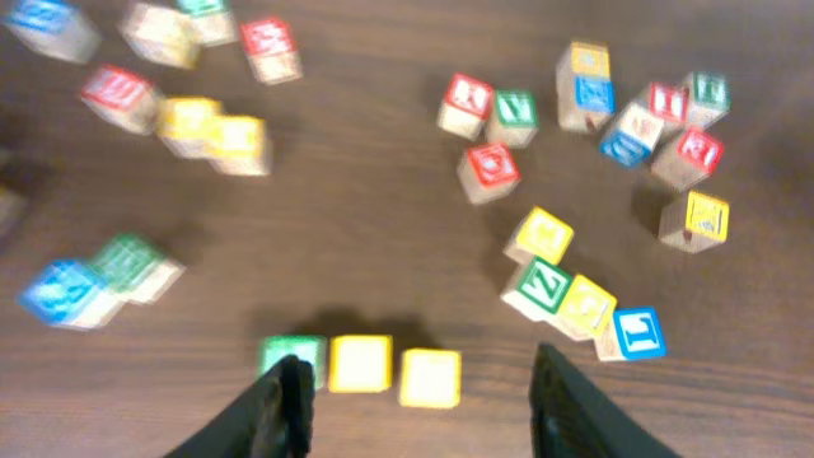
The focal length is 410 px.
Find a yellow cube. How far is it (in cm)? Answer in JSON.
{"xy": [430, 367], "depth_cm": 24.5}
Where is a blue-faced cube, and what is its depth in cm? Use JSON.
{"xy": [631, 341], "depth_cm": 26.1}
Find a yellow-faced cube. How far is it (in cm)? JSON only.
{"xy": [543, 234], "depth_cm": 28.1}
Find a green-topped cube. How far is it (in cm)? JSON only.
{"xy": [277, 344], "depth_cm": 24.3}
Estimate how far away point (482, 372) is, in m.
0.277
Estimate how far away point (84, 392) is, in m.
0.252
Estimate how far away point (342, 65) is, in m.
0.350
